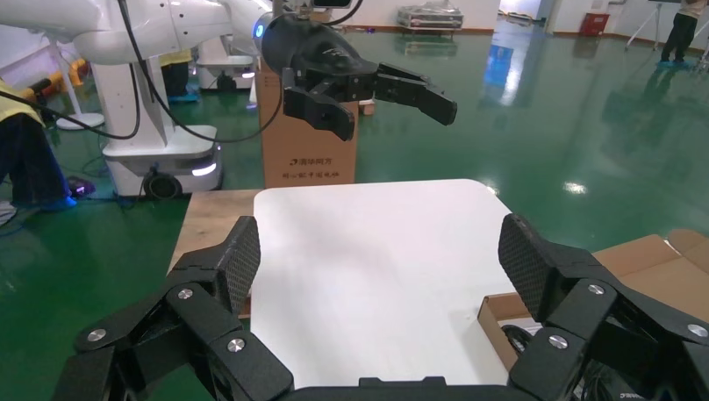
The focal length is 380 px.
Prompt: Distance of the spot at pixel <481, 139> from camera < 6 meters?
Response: Yes

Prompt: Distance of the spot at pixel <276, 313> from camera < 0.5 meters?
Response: No

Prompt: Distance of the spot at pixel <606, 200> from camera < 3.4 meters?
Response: Yes

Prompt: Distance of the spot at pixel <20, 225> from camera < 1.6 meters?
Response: No

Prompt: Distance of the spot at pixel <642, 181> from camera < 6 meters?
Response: Yes

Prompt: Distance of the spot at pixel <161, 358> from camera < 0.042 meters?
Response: No

